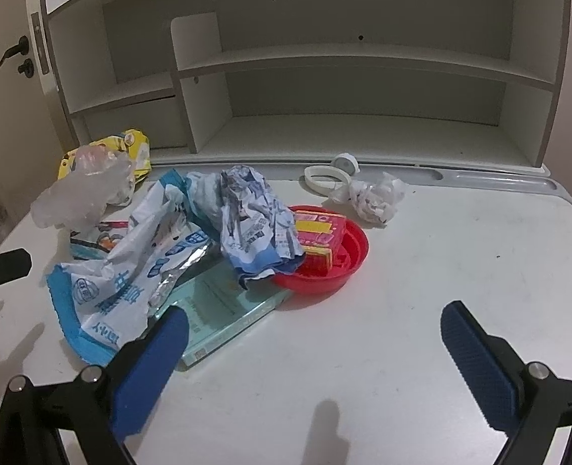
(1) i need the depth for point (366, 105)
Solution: That's 448 mm.
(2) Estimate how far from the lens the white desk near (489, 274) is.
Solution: Roughly 202 mm.
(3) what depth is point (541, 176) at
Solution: About 289 mm from the camera.
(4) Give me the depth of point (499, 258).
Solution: It's roughly 211 mm from the lens.
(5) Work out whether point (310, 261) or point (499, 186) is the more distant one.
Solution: It's point (499, 186).
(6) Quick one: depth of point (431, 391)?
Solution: The depth is 149 mm.
